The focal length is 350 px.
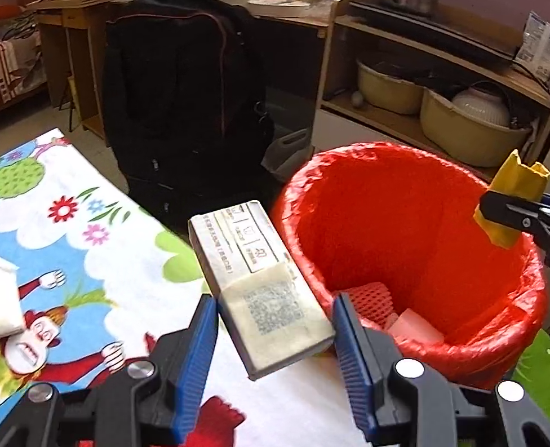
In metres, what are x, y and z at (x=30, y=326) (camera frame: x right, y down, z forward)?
(-0.197, 0.084, 0.220)

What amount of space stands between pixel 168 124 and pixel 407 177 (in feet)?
2.21

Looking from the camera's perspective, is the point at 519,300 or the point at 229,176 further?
the point at 229,176

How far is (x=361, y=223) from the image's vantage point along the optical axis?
0.42 metres

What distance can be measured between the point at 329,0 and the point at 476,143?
1.532ft

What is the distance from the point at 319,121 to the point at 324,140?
48mm

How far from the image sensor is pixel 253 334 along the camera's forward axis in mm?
112

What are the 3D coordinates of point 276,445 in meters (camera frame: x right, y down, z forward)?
(0.001, 0.138, 0.184)

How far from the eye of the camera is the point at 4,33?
1.49 metres

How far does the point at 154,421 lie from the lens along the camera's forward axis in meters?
0.06

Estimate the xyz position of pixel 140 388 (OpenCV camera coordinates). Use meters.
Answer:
(-0.031, 0.038, 0.070)

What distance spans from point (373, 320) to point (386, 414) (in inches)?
16.15

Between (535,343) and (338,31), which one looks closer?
(535,343)

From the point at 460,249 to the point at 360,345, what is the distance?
361 mm

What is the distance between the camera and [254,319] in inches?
4.51

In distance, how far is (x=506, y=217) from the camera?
0.17 m

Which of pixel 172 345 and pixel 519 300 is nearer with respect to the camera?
pixel 172 345

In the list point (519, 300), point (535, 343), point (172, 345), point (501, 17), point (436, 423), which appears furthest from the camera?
point (501, 17)

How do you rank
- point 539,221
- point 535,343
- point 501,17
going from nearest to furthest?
point 539,221 → point 535,343 → point 501,17

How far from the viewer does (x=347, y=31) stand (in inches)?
27.62

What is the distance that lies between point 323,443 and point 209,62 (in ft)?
2.54

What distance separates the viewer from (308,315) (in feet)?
0.38

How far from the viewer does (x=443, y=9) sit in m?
0.70
